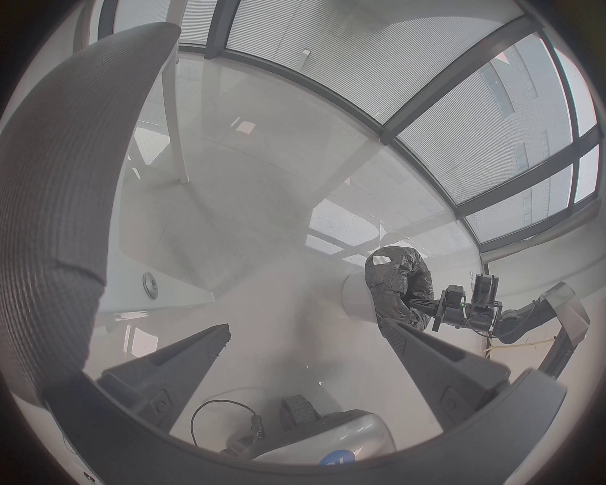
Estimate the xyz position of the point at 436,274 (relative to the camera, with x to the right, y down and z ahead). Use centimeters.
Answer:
(92.4, 21.1, 92.5)

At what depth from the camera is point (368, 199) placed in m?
0.777

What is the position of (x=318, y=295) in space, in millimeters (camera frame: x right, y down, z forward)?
(51, 168, 523)

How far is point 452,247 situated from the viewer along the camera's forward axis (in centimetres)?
122.6

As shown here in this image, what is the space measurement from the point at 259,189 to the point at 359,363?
73.6 cm

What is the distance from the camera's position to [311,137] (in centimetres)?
72.8

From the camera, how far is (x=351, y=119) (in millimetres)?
1002

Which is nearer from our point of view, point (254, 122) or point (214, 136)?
point (214, 136)

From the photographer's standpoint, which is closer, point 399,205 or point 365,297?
point 365,297

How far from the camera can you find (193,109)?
0.495m

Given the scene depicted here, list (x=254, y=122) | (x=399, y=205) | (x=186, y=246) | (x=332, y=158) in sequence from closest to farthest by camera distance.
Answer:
(x=186, y=246) → (x=254, y=122) → (x=332, y=158) → (x=399, y=205)

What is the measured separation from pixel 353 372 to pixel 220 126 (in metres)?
1.091

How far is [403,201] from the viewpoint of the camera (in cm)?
95.2

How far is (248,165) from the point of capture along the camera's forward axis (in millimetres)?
538

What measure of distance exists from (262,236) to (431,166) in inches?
67.33

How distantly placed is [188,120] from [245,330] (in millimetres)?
809

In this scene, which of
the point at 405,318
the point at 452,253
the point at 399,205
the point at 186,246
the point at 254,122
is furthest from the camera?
the point at 452,253

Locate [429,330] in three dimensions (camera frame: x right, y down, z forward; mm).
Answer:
(761, 516, 755)

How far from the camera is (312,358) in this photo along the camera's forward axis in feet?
1.480

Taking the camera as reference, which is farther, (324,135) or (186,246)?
(324,135)

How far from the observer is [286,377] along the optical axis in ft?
1.319

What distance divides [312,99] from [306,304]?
1227mm

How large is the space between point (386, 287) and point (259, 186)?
0.496 meters
